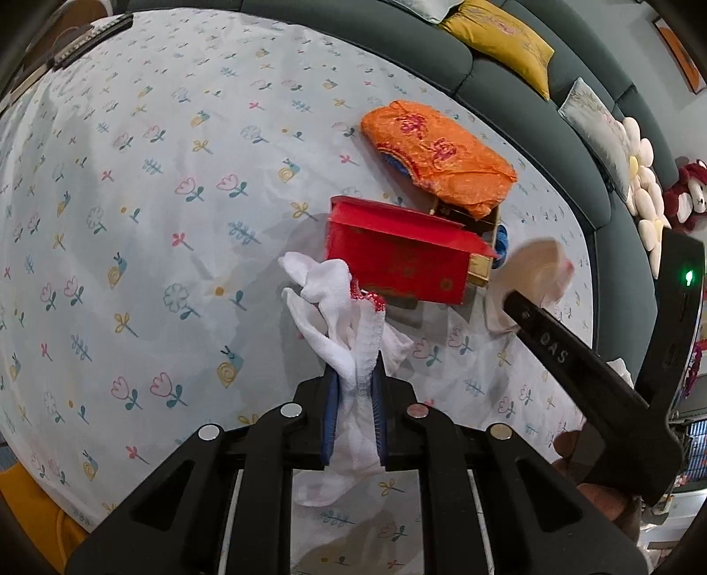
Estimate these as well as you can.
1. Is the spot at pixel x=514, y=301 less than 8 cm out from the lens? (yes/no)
no
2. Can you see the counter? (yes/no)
yes
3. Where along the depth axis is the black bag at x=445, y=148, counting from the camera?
No black bag in view, so I can't say.
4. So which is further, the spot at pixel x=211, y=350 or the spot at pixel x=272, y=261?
Probably the spot at pixel x=272, y=261.
